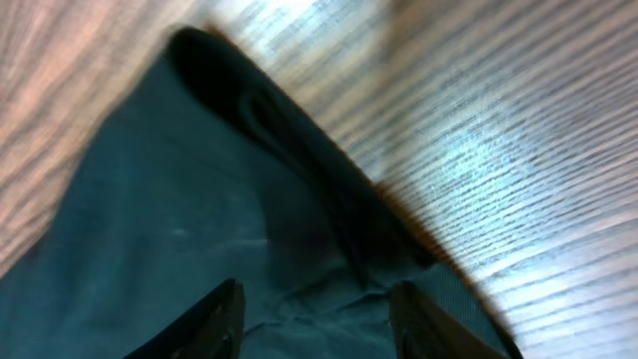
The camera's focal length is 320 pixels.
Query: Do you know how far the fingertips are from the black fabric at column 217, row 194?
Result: Around 55 mm to the black fabric at column 217, row 194.
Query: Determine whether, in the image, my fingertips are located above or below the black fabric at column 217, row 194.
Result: The fingertips appear below the black fabric at column 217, row 194 in the image.
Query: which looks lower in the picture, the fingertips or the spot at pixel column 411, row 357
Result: In the picture, the spot at pixel column 411, row 357 appears lower than the fingertips.
